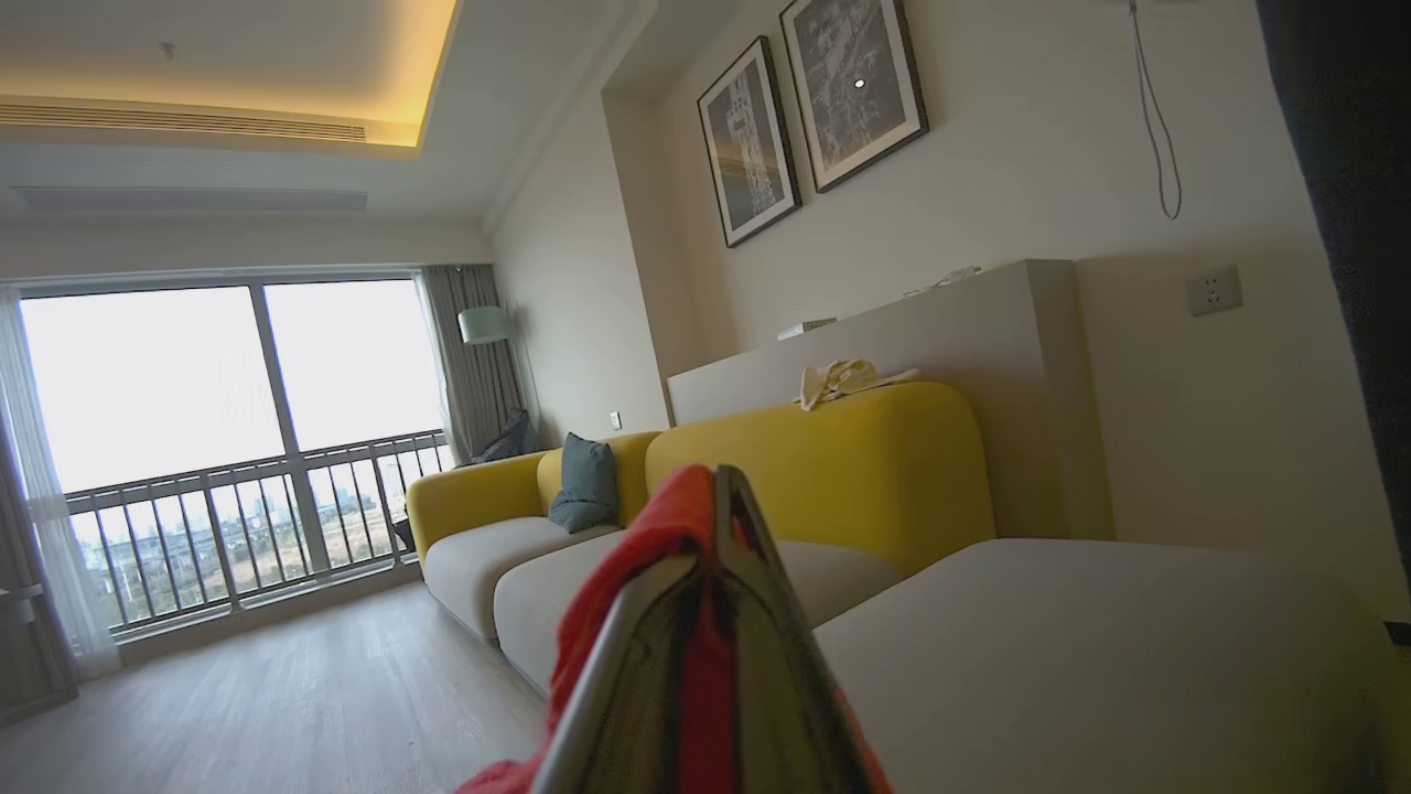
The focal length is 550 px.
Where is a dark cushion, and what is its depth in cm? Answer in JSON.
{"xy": [585, 503], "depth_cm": 195.2}
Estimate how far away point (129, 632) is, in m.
2.690
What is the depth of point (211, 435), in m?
2.997
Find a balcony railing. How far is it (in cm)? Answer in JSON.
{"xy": [198, 542], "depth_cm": 292.0}
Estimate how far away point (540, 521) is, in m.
2.316
